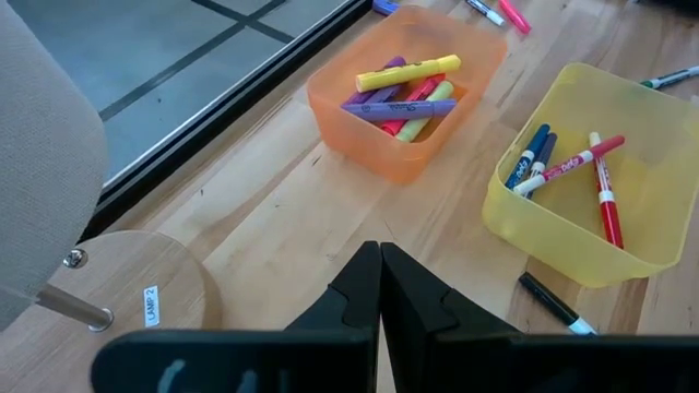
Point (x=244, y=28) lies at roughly 207.1 centimetres from the camera.
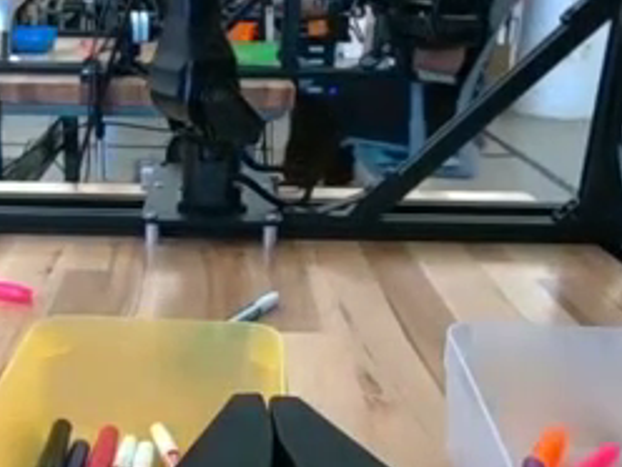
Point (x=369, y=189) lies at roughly 76.9 centimetres from the camera.
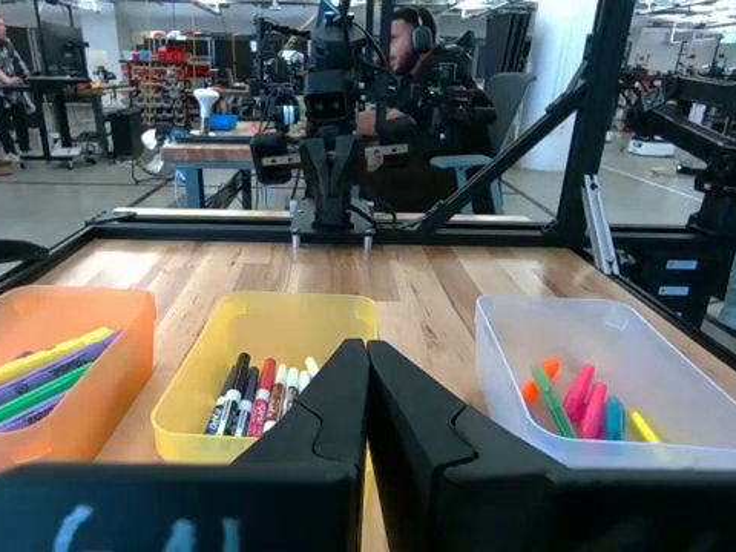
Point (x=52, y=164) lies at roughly 460.0 centimetres from the camera.
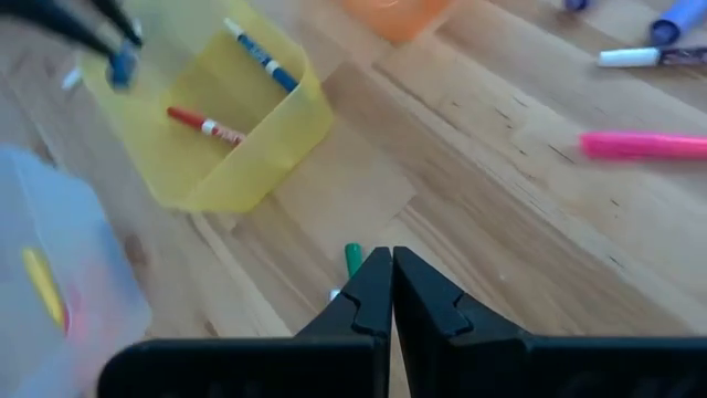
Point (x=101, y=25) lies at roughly 21.7 centimetres from the camera.
